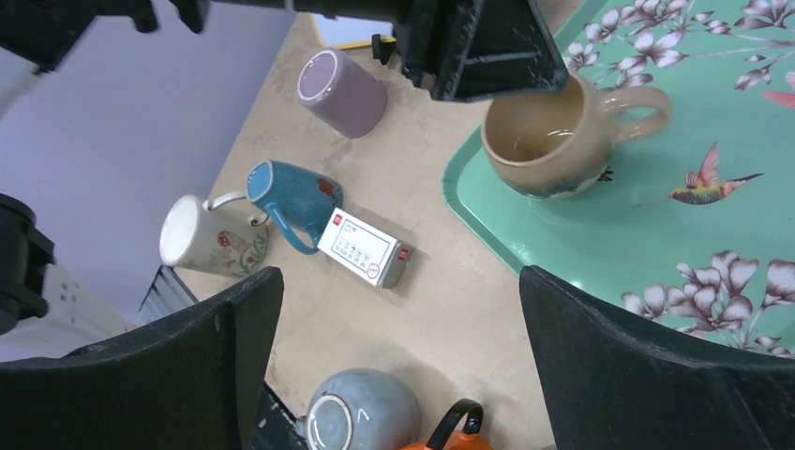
From the camera's perspective, if the gripper moves sideways to knock the purple mug at (342, 92) aside, is the gripper side closest to the purple mug at (342, 92) its left or right?
Answer:
Left
Which side of the blue mug at (292, 197) is its near side to the gripper, left or right, as the camera sees it?
Answer:
Right
